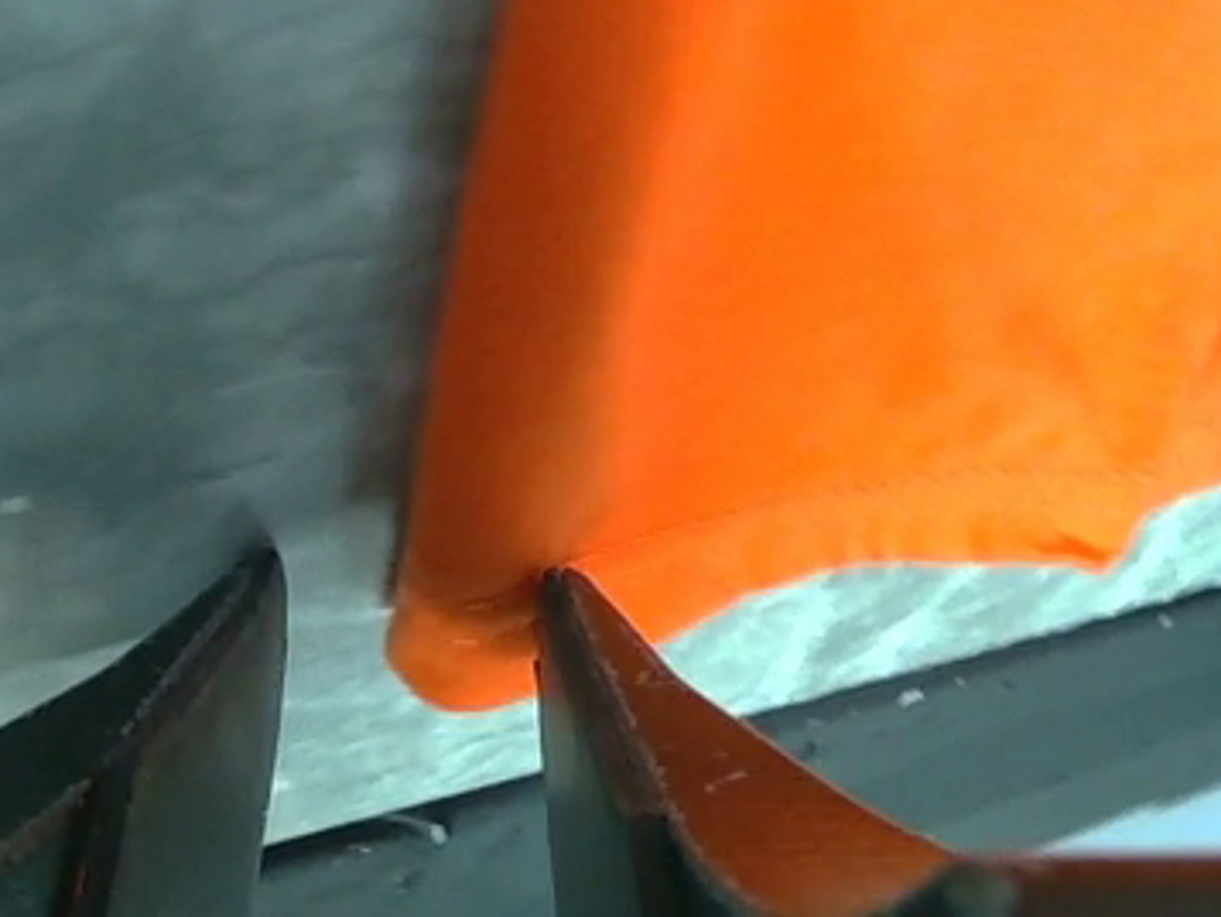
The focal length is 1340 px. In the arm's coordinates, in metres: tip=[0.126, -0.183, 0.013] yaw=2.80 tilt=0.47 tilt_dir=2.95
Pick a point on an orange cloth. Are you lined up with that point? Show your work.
Orange cloth: at (1024, 90)
Spot straight below the gripper: (391, 564)
Offset right in the picture ≈ 0.073 m
Offset up in the picture ≈ 0.044 m
Picture right, in the arm's axes = (cos(yaw), sin(yaw)) = (cos(2.80), sin(2.80)) = (-0.942, 0.335)
Picture up, in the arm's axes = (-sin(yaw), cos(yaw)) = (-0.335, -0.942)
Move = offset right × picture right + offset up × picture up = 0.073 × (-0.942, 0.335) + 0.044 × (-0.335, -0.942) = (-0.084, -0.017) m
Target = tip + move = (0.126, -0.183) + (-0.084, -0.017) = (0.042, -0.200) m
Distance to move = √((-0.084)² + (-0.017)²) = 0.086 m
Lined up (within 0.02 m)? 0.086 ≥ 0.02, so no
